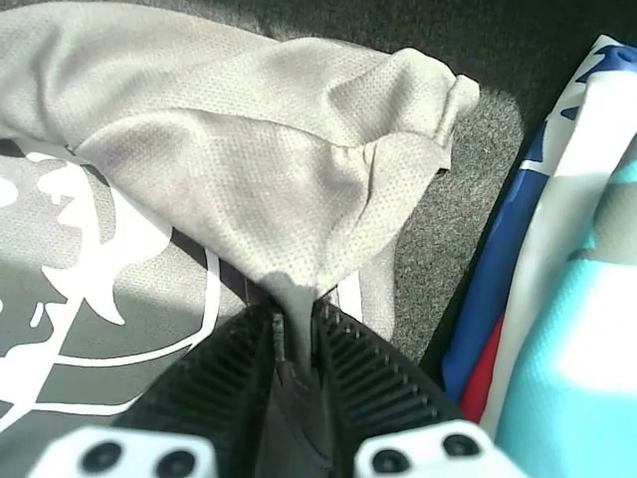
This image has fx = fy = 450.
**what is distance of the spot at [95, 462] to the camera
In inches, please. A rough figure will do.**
The distance from the camera to the spot at [95, 462] comes out to 3 in.

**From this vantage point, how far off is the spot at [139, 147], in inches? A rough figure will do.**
The spot at [139, 147] lies at roughly 5 in from the camera.

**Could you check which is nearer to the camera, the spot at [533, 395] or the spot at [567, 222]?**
Of the spot at [533, 395] and the spot at [567, 222], the camera is closer to the spot at [533, 395].

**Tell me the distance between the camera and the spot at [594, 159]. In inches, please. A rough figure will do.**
The spot at [594, 159] is at a depth of 6 in.

